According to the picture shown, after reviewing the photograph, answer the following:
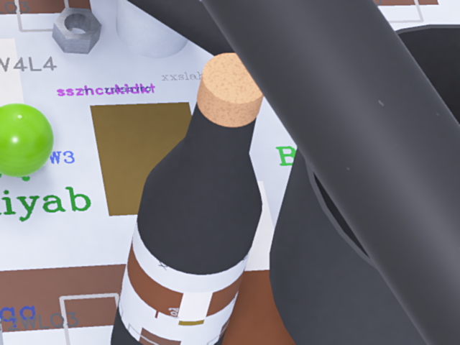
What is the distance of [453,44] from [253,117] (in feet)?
0.81

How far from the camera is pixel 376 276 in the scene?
938 mm

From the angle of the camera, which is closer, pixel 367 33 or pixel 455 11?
pixel 367 33

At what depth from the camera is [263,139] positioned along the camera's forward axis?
3.686ft

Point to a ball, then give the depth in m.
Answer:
(24,139), 1.044 m

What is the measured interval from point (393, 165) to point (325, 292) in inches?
17.31

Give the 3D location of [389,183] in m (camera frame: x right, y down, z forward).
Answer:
(0.047, 0.003, 0.548)

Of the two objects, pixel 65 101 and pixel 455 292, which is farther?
pixel 65 101

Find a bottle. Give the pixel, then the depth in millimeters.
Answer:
(195,221), 887 millimeters

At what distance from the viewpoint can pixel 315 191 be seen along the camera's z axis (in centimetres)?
95.8

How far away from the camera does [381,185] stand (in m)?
0.55

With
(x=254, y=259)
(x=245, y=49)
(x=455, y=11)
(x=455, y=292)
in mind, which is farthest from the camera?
(x=455, y=11)

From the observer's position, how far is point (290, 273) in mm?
1017

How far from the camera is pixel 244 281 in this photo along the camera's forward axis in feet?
3.47

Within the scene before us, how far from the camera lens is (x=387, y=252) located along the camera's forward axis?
0.55 m

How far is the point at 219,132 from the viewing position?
0.85 metres

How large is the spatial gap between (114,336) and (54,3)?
0.845 feet

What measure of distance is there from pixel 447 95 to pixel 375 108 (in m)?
0.55

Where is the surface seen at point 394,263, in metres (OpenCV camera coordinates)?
(0.049, 0.027, 0.550)
